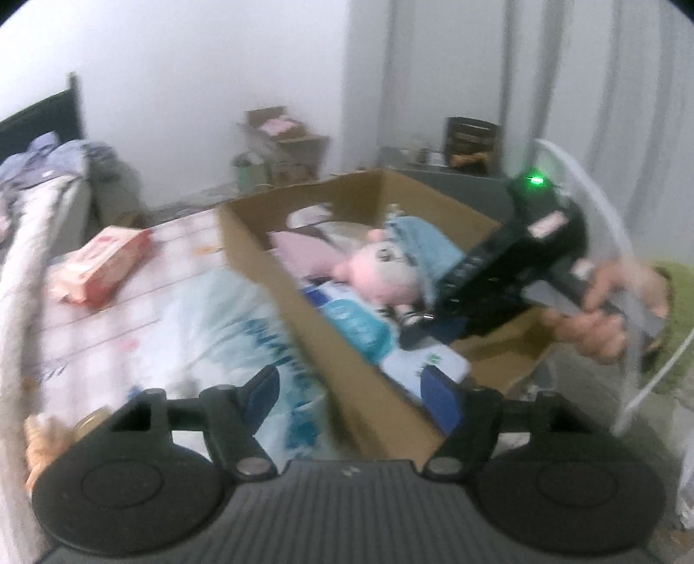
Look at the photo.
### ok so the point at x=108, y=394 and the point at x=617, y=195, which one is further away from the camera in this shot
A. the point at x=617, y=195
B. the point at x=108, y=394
A

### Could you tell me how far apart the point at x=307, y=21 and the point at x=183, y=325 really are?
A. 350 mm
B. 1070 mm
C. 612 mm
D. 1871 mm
D

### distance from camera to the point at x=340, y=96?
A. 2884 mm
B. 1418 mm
B

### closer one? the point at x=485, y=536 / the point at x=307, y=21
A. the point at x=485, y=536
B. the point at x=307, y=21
A

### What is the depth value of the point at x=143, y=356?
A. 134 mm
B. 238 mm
B

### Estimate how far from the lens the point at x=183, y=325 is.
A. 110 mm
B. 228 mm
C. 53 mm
B

